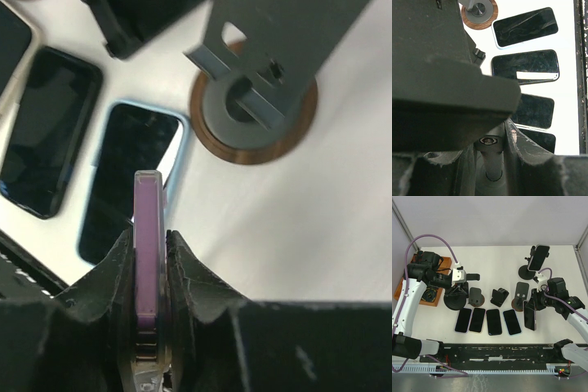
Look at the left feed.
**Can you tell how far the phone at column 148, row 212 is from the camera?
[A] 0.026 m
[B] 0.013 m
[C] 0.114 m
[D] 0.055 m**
C

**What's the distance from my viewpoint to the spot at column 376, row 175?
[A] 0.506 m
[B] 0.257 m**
B

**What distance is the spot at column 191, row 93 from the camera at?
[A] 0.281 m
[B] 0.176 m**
A

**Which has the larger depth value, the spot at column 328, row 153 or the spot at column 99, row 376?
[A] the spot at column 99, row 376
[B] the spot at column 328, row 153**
B

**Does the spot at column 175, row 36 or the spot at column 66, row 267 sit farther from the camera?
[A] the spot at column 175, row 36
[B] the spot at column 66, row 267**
B

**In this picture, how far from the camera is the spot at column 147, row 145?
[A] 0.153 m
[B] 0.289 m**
B

